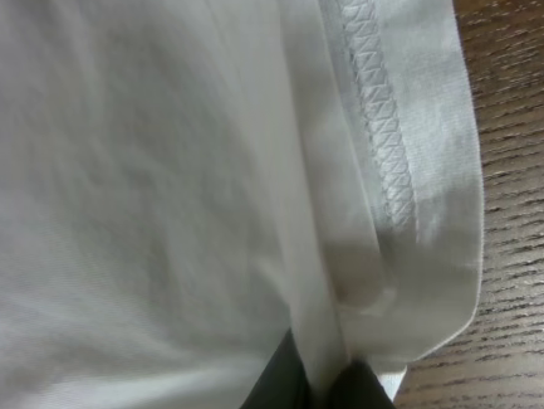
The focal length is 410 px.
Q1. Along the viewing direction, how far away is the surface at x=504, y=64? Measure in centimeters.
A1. 7.0

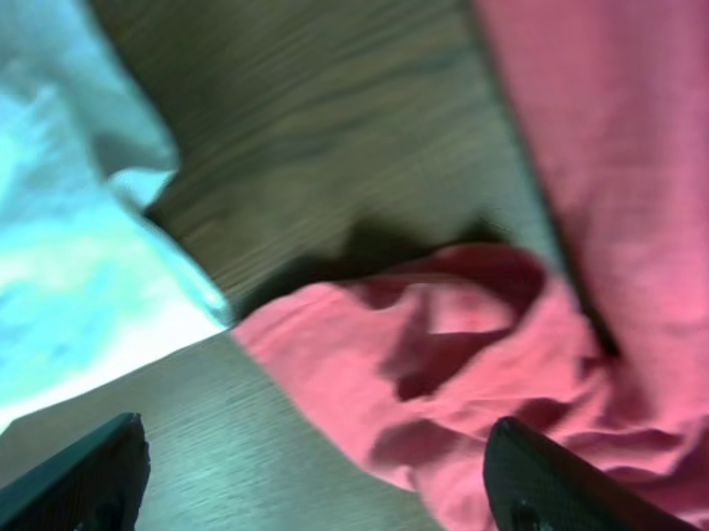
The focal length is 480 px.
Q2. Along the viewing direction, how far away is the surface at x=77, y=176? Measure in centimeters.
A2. 16.1

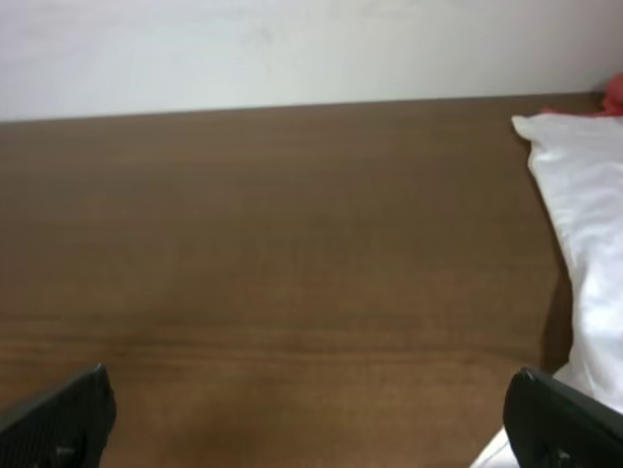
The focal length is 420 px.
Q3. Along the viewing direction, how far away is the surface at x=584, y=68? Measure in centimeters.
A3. 56.3

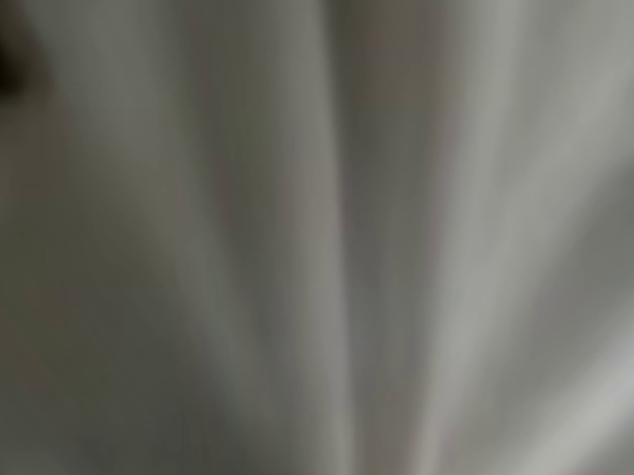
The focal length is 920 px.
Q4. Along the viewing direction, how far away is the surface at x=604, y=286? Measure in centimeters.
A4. 17.9

